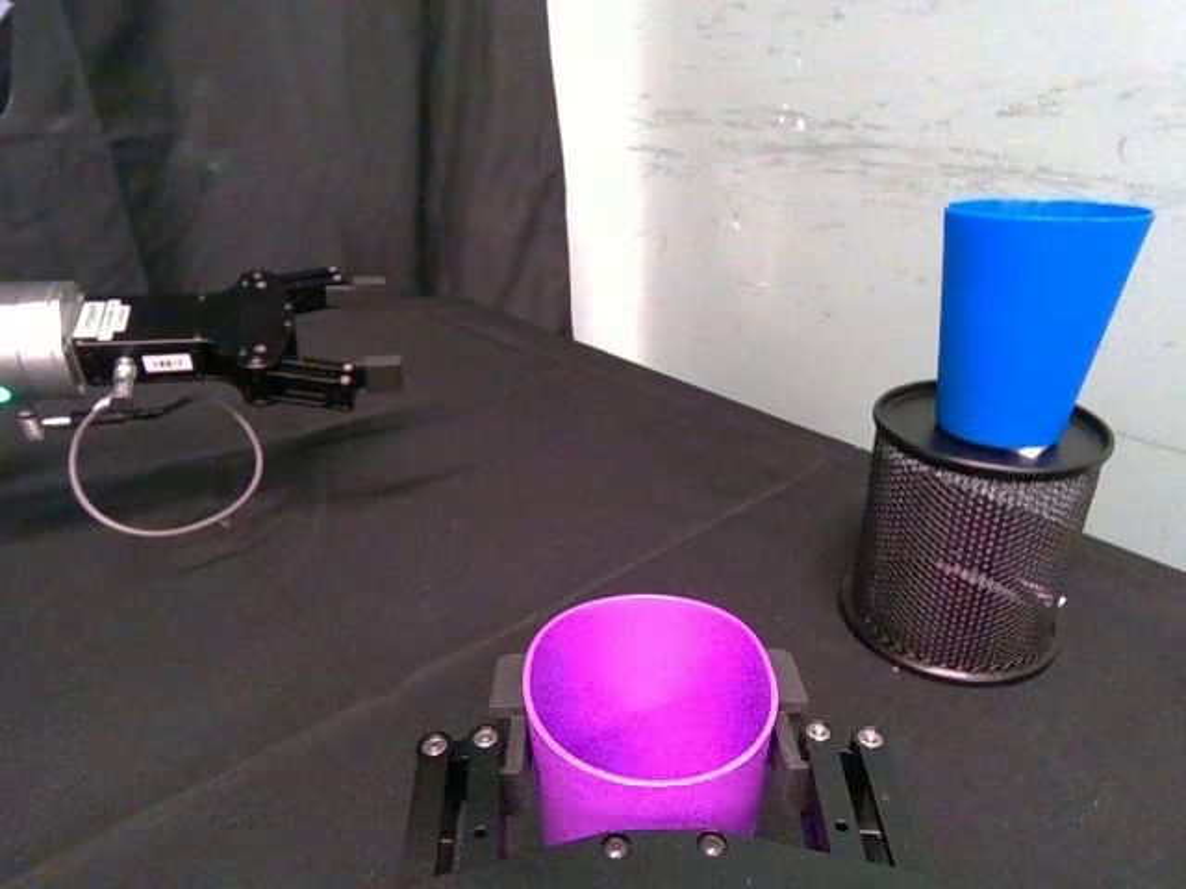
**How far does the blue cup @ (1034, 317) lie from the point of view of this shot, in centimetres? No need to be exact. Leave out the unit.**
24

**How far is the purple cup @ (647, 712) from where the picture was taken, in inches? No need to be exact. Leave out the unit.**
7

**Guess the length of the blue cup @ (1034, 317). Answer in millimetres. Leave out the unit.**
96

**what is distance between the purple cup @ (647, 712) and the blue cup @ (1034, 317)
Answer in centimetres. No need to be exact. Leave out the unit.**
18

